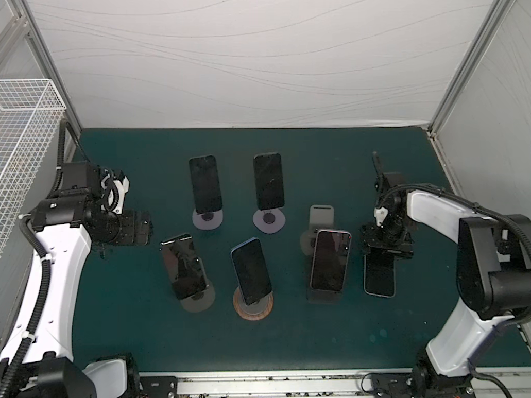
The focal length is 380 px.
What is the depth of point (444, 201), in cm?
64.1
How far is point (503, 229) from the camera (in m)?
0.550
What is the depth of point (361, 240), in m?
0.893
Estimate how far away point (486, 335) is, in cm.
55.6
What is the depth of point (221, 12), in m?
0.950
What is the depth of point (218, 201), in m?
0.974
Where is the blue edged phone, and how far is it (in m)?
(249, 263), 0.784 m
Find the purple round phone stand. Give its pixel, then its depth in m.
(269, 221), 1.023 m
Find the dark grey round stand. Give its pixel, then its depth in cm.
(201, 301), 87.9 cm
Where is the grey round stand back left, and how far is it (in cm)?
(212, 221), 102.3 cm
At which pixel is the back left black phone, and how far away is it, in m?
(206, 187), 0.960 m
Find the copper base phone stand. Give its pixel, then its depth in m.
(259, 309), 0.863 m
